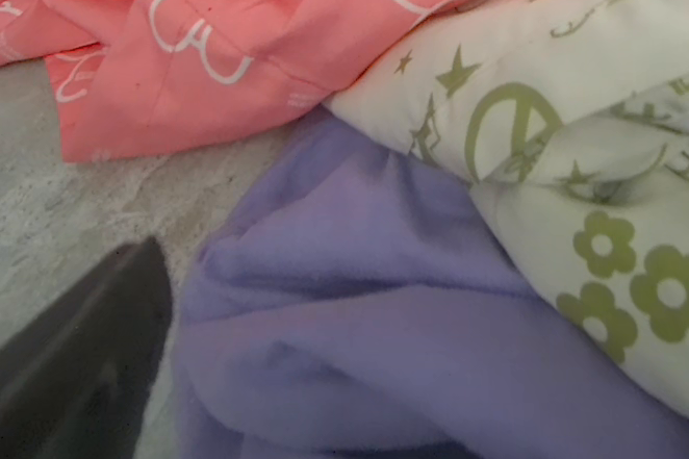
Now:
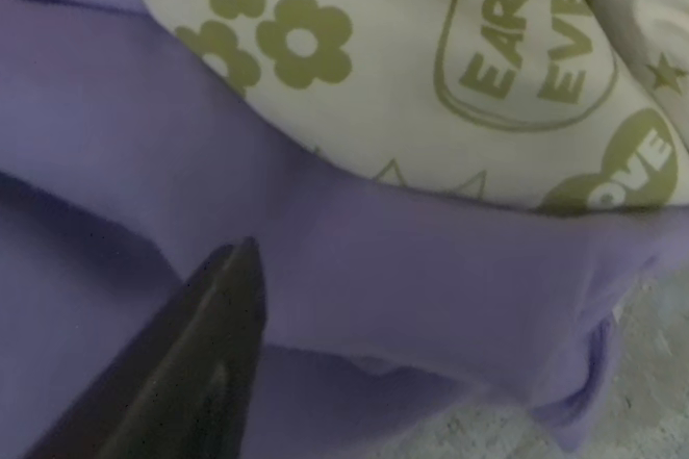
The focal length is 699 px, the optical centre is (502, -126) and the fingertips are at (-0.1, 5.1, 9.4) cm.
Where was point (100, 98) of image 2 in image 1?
[510, 362]
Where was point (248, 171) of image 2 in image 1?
[642, 438]
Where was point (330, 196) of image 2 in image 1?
out of view
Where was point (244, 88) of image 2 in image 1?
[622, 351]
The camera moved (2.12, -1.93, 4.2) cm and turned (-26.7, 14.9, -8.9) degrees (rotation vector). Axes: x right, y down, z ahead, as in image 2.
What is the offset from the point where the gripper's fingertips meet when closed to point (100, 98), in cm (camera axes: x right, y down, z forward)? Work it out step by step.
In image 1: (510, 362)
Lens distortion: small
With the camera's turn undone = (510, 362) rotated by (26.7, -14.9, 8.9) degrees = (294, -33)
Shift in x = 294 - 100 = 194 px
Pixels from centre = 294 - 502 = -208 px
Depth = (focal length * move right - pixels from centre * move ahead) / shift = (699 * 2.12 - (-208) * 4.2) / 194 = (1481.88 - (-873.6)) / 194 = 2355.48 / 194 = 12.1 cm
Right of the camera ~ -7.0 cm
Down from the camera ~ 3.6 cm
Offset = (right, down, depth) - fingertips = (-7.0, 3.6, 12.1) - (-0.1, 5.1, 9.4) = (-6.9, -1.5, 2.7) cm
Between the fingers? no
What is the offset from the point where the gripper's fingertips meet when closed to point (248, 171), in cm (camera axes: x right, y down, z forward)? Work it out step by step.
In image 1: (642, 438)
Lens distortion: small
With the camera's turn undone = (642, 438) rotated by (26.7, -14.9, 8.9) degrees = (398, 23)
Shift in x = 398 - 248 = 150 px
Pixels from centre = 398 - 502 = -104 px
Depth = (focal length * move right - pixels from centre * move ahead) / shift = (699 * 2.12 - (-104) * 4.2) / 150 = (1481.88 - (-436.8)) / 150 = 1918.68 / 150 = 12.8 cm
Right of the camera ~ -4.7 cm
Down from the camera ~ 5.1 cm
Offset = (right, down, depth) - fingertips = (-4.7, 5.1, 12.8) - (-0.1, 5.1, 9.4) = (-4.6, 0.0, 3.4) cm
Between the fingers? no
